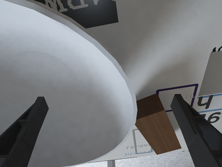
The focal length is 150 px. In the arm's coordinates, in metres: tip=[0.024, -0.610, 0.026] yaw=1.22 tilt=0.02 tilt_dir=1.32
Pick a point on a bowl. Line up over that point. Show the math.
Bowl: pixel (65, 83)
Where the gripper would land: (108, 77)
Gap right in the image ≈ -0.049 m
Gap up in the image ≈ -0.021 m
Image right, in the arm's axes = (cos(yaw), sin(yaw)) = (cos(1.22), sin(1.22)) = (0.344, 0.939)
Image up, in the arm's axes = (-sin(yaw), cos(yaw)) = (-0.939, 0.344)
Move = gap right * image right + gap up * image up = -0.049 * (0.344, 0.939) + (-0.021) * (-0.939, 0.344) = (0.003, -0.053) m
Target = tip + move = (0.024, -0.610) + (0.003, -0.053) = (0.027, -0.663) m
Distance to move = sqrt(0.003^2 + (-0.053)^2) = 0.053 m
Already lined up (within 0.02 m)? 0.053 >= 0.02, so no
